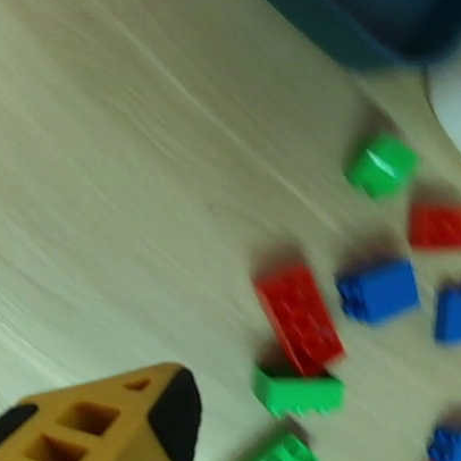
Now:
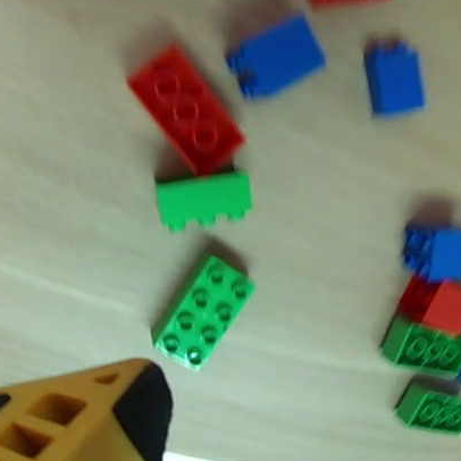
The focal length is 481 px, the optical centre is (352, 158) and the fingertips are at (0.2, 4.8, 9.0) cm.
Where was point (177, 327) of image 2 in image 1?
out of view
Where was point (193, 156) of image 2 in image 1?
[301, 358]
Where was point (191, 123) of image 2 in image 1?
[304, 332]
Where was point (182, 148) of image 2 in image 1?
[293, 350]
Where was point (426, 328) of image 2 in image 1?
out of view
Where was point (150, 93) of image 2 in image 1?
[276, 300]
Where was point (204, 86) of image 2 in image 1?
[319, 302]
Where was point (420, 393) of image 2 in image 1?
out of view
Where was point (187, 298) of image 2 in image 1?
out of view
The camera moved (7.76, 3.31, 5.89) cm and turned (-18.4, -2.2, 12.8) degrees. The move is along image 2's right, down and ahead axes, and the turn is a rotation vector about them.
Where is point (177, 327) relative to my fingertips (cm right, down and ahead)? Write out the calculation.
Match in image 1: out of view, so can't triangulate
Depth ≈ 23.4 cm
Right of the camera ≈ -9.5 cm
Down from the camera ≈ 9.1 cm
Offset = (right, down, depth) − fingertips = (-9.5, 9.1, 23.4) − (0.2, 4.8, 9.0) = (-9.7, 4.3, 14.4) cm
Is that point where the fingertips would close? no
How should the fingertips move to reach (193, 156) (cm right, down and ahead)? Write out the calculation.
Match in image 1: (301, 358)
Lens distortion: small
Without the rotation = (301, 358) rotated by (18.4, 2.2, -12.8) degrees = (348, 198)
Disparity in x = 348 − 193 = 155 px
Pixels from centre = 348 − 352 = -4 px
Depth = (focal length × move right − pixels from centre × move ahead) ÷ disparity = (481 × 7.76 − (-4) × 5.89) ÷ 155 = (3732.56 − (-23.56)) ÷ 155 = 3756.12 ÷ 155 = 24.2 cm
Right of the camera ≈ -8.4 cm
Down from the camera ≈ -0.1 cm
Offset = (right, down, depth) − fingertips = (-8.4, -0.1, 24.2) − (0.2, 4.8, 9.0) = (-8.6, -4.9, 15.2) cm
Is that point where the fingertips would close? no
